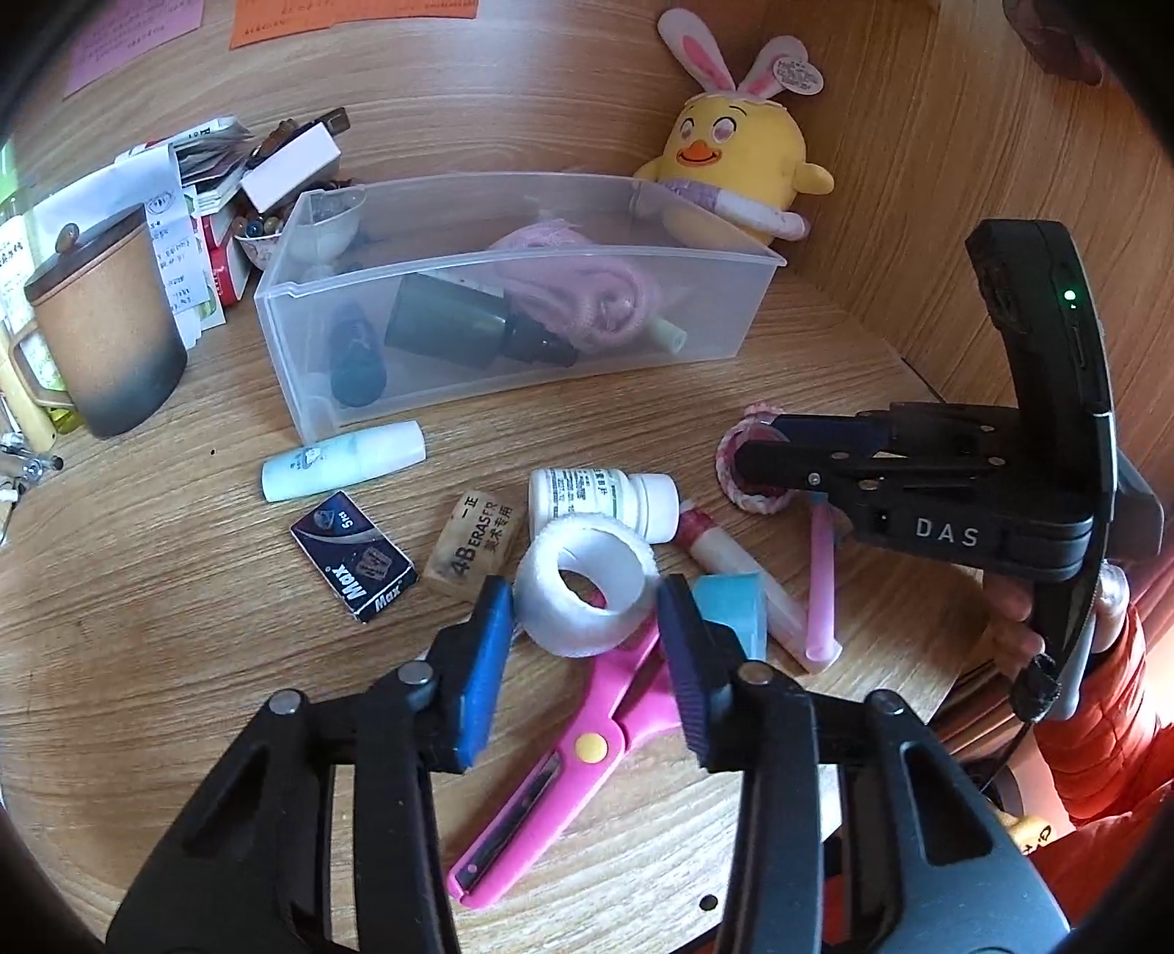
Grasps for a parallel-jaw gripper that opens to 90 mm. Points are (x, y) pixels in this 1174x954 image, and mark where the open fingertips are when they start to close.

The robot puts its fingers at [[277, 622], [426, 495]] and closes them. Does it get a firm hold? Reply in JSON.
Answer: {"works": true}

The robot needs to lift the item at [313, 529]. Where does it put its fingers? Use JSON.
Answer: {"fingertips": [[301, 597], [402, 516]]}

